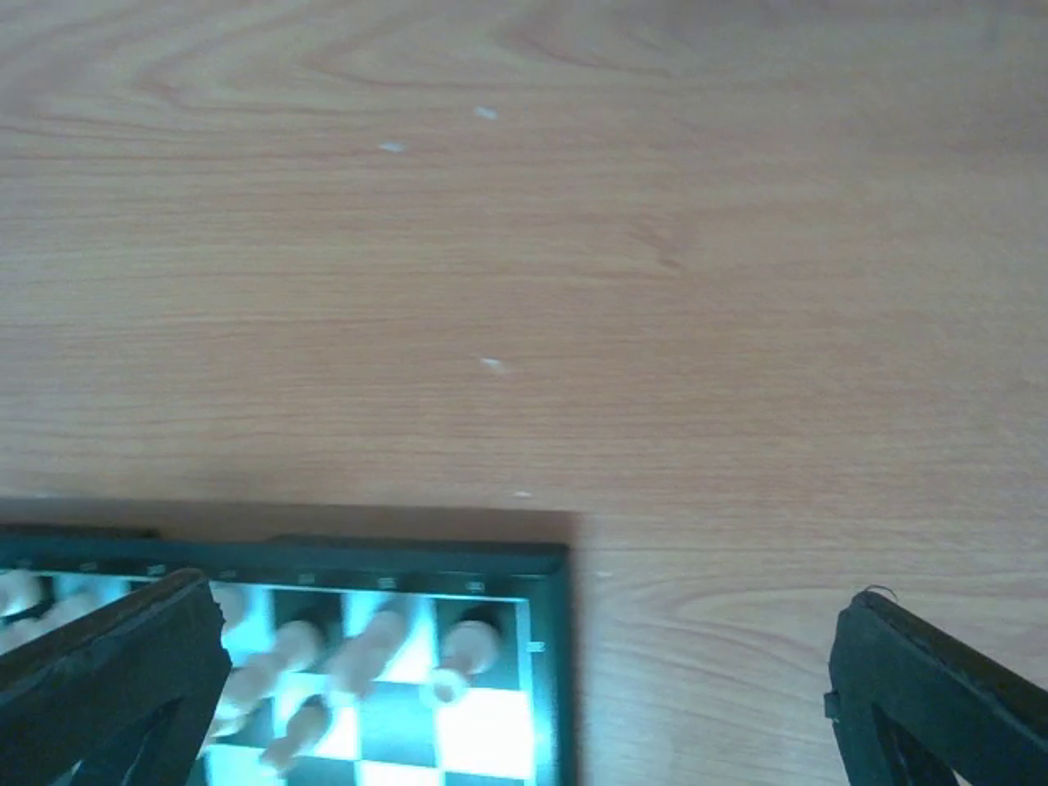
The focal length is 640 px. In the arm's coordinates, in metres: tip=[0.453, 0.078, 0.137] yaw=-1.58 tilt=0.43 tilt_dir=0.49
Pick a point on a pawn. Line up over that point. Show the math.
Pawn: pixel (470, 642)
Spot straight below the gripper: (613, 465)
Gap right in the picture ≈ -0.042 m
Gap up in the picture ≈ -0.055 m
Picture right, in the arm's axes = (cos(yaw), sin(yaw)) = (cos(-1.58), sin(-1.58)) = (-0.009, -1.000)
Picture up, in the arm's axes = (-sin(yaw), cos(yaw)) = (1.000, -0.009)
Move = gap right × picture right + gap up × picture up = -0.042 × (-0.009, -1.000) + (-0.055) × (1.000, -0.009) = (-0.055, 0.042) m
New position = tip + move = (0.453, 0.078) + (-0.055, 0.042) = (0.398, 0.120) m
Length of the move = √((-0.055)² + 0.042²) = 0.069 m
Already lined up (within 0.02 m)? 0.069 ≥ 0.02, so no
